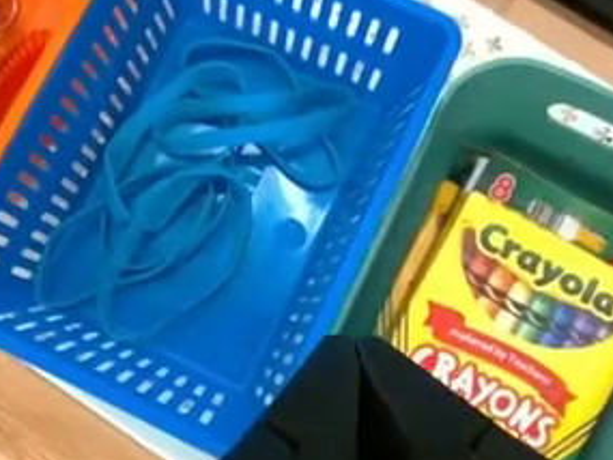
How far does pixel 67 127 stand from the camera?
0.24 m

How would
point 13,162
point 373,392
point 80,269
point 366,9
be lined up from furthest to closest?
point 80,269 > point 366,9 > point 13,162 > point 373,392

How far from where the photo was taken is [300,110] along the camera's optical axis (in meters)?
0.28

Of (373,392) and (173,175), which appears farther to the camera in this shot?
(173,175)

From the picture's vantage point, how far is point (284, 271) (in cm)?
27.2

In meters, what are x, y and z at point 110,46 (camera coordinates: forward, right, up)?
(0.239, -0.067, 0.063)

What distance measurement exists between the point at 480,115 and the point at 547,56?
22.4cm

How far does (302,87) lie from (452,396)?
0.21 metres

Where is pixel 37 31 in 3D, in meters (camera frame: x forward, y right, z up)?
(0.278, -0.108, 0.080)

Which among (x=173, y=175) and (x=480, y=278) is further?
(x=173, y=175)

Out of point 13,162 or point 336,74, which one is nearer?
point 13,162

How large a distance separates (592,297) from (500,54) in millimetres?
240

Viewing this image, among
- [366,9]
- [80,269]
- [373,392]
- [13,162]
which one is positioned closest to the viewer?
[373,392]

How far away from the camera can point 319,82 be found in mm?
278

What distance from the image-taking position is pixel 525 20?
0.44 meters

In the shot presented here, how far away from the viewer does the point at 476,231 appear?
0.24m

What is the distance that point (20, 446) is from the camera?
0.38 m

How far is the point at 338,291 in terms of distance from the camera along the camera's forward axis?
21.0cm

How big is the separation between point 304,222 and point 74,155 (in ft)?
0.29

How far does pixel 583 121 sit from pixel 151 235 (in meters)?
0.16

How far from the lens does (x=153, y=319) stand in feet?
0.86

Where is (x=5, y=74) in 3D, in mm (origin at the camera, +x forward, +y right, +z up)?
(273, -119, 61)
